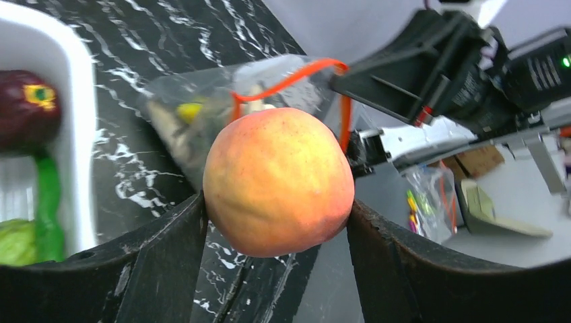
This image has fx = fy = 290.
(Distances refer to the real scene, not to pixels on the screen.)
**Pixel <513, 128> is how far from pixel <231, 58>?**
~45.9 cm.

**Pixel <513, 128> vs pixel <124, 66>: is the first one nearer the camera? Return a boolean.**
True

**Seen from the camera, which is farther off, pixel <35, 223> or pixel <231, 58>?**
Pixel <231, 58>.

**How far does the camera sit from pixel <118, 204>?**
~36.6 cm.

